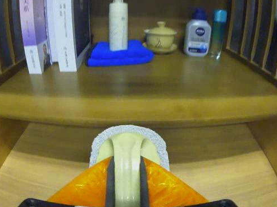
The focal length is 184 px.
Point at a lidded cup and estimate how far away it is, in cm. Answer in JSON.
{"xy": [161, 37], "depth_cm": 39.9}
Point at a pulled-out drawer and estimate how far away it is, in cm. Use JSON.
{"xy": [218, 174], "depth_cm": 22.9}
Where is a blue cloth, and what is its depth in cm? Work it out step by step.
Position in the image: (120, 53)
Opposite edges: (90, 54), (151, 51)
Apparent size = √((151 − 90)² + (54 − 51)²) = 61 px
True size ≈ 12.3 cm
Depth = focal length × true size / apparent size = 184 × 12.3 / 61 = 37.1 cm
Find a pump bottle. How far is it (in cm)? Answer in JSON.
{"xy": [117, 18], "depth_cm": 37.0}
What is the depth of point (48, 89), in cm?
26.6
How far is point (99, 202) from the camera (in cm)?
7.8
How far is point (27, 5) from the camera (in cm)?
25.1
